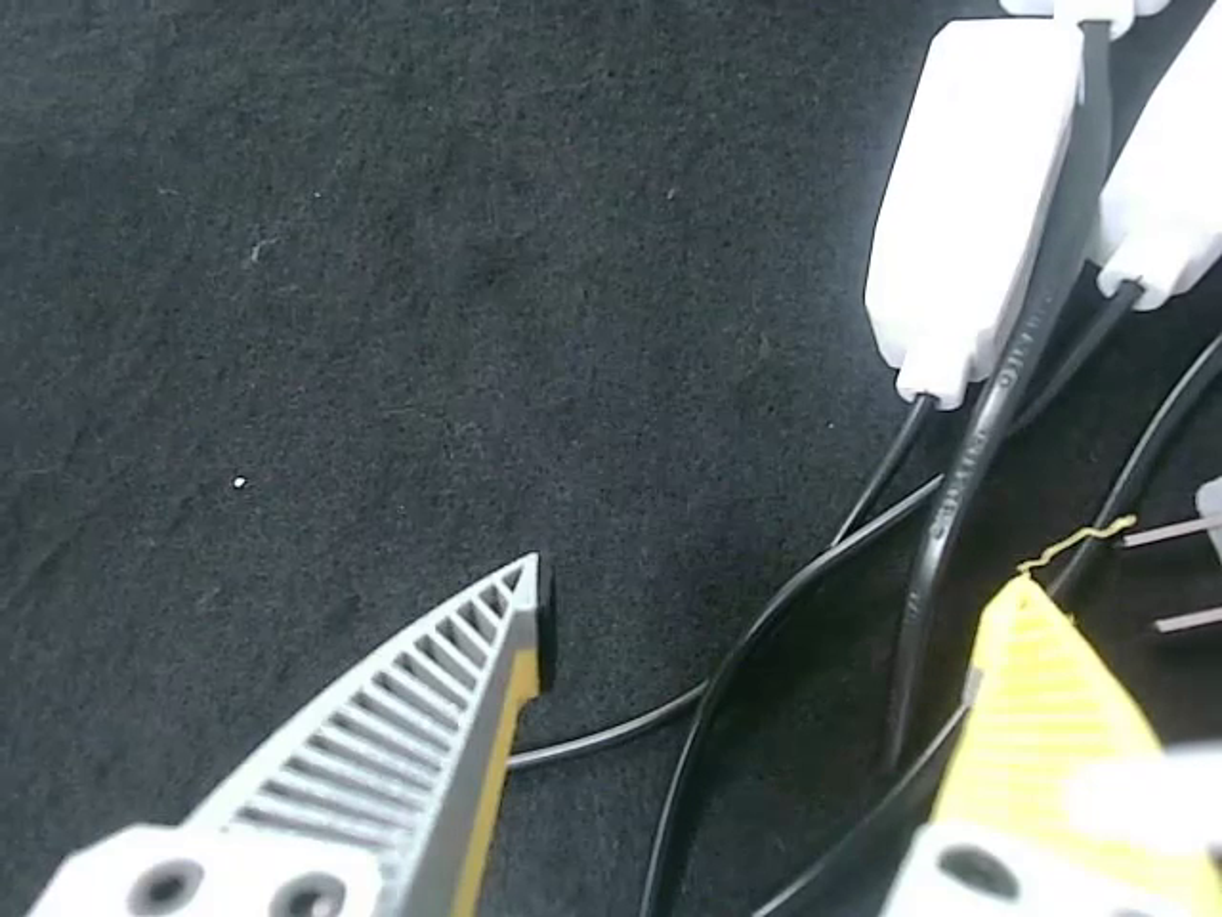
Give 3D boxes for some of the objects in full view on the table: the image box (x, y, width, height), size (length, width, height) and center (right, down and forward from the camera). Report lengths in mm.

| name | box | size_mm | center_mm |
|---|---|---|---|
| white power adapter | [865, 19, 218, 390] | [57, 22, 28] | [55, -36, 140] |
| black cable | [886, 23, 225, 747] | [122, 9, 20] | [61, -12, 138] |

